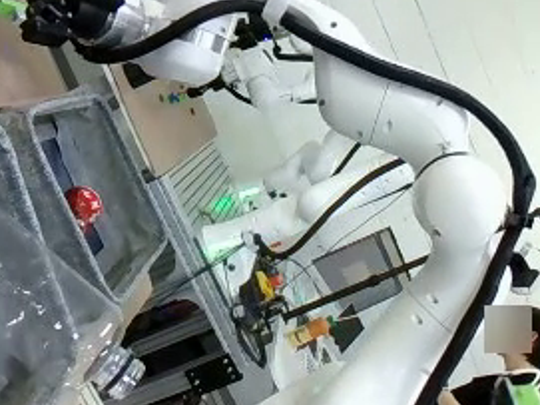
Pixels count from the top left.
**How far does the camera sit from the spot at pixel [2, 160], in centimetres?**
Approximately 56.4 cm.

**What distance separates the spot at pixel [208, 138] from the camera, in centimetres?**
The spot at pixel [208, 138] sits about 274.4 cm away.

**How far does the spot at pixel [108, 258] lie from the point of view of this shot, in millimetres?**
Close to 933 mm.

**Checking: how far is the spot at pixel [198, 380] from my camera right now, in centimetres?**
The spot at pixel [198, 380] sits about 208.0 cm away.

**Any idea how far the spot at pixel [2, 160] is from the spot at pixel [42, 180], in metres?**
Around 0.113 m.

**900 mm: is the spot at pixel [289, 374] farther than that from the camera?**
yes

